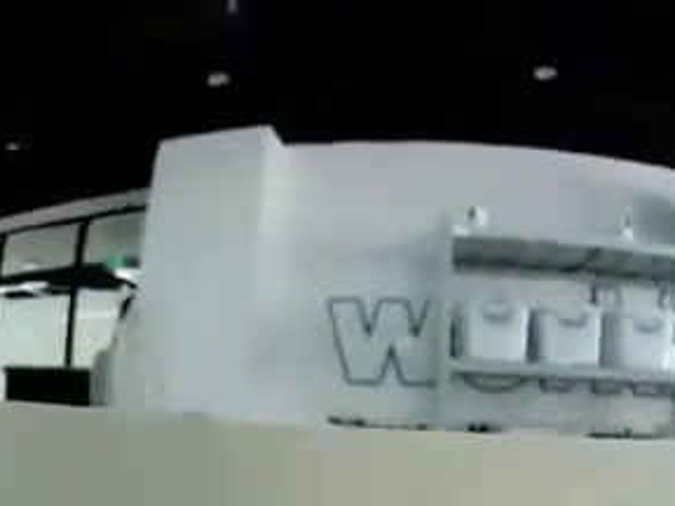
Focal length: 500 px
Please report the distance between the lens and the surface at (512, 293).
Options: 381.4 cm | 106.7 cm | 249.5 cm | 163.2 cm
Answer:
249.5 cm
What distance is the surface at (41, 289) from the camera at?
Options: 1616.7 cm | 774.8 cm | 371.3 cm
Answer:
371.3 cm
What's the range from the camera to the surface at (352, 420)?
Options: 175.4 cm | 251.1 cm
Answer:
251.1 cm
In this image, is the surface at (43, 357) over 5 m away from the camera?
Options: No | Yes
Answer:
No
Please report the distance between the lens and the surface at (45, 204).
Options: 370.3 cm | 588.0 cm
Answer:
370.3 cm
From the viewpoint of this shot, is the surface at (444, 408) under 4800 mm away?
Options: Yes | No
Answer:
Yes
